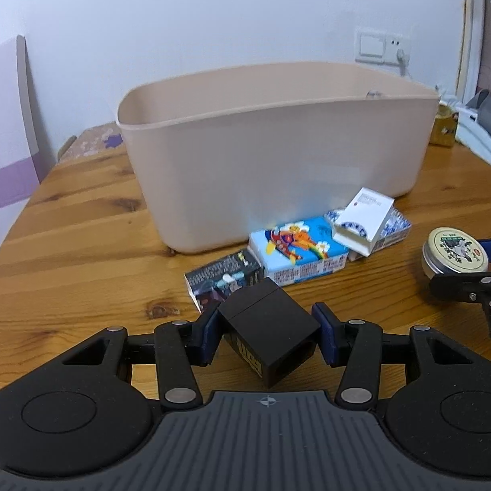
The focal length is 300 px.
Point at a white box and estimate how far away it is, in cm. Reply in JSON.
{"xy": [366, 224], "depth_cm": 21.2}
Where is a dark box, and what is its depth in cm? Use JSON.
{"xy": [222, 281], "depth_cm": 19.2}
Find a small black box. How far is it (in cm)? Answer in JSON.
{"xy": [270, 330], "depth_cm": 12.3}
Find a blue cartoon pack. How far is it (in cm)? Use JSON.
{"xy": [297, 252], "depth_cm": 21.1}
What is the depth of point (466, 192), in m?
0.313
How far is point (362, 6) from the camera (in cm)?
53.9
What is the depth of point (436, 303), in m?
0.195
